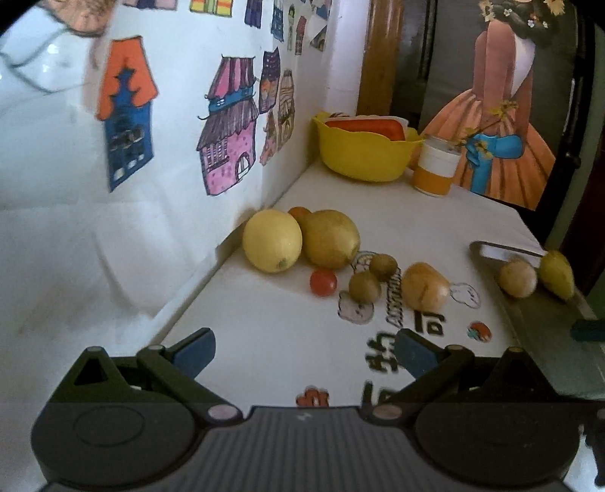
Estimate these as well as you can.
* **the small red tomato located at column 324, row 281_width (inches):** 1
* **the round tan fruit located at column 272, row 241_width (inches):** 2
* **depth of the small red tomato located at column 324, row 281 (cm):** 24
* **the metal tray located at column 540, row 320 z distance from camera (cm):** 24
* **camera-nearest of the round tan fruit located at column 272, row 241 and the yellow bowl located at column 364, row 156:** round tan fruit
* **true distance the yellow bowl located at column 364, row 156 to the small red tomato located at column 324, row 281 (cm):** 28
